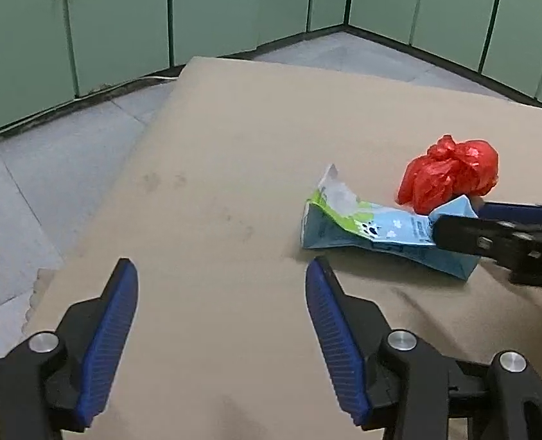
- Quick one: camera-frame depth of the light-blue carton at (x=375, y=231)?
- The camera is 22.4 centimetres from the light-blue carton at (x=375, y=231).
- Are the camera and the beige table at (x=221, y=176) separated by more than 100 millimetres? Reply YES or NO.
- YES
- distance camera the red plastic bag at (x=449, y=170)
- It's about 25.5 centimetres away.
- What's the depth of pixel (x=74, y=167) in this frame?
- Looks like 105.5 centimetres.
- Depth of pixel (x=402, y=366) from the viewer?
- 7.7 centimetres, roughly.
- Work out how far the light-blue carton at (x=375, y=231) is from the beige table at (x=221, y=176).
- It comes to 12.0 centimetres.
